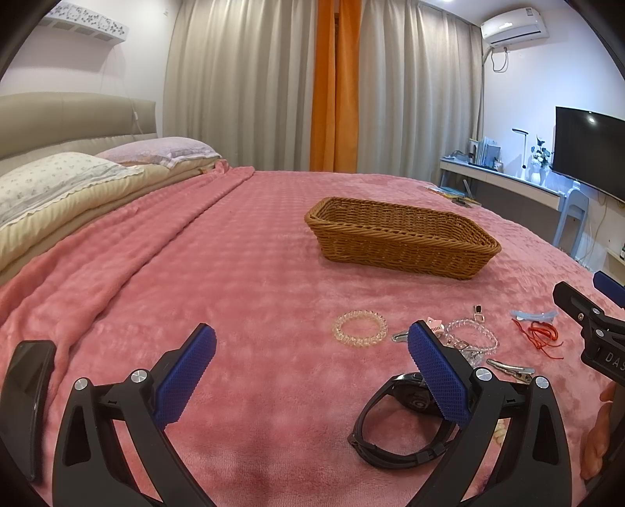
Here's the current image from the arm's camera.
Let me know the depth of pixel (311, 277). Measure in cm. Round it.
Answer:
30 cm
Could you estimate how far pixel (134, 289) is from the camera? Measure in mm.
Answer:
247 mm
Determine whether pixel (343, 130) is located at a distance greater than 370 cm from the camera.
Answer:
no
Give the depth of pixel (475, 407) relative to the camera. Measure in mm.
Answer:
46 mm
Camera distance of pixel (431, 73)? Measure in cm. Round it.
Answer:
160 cm
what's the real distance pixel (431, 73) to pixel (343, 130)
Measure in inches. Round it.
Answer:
46 in
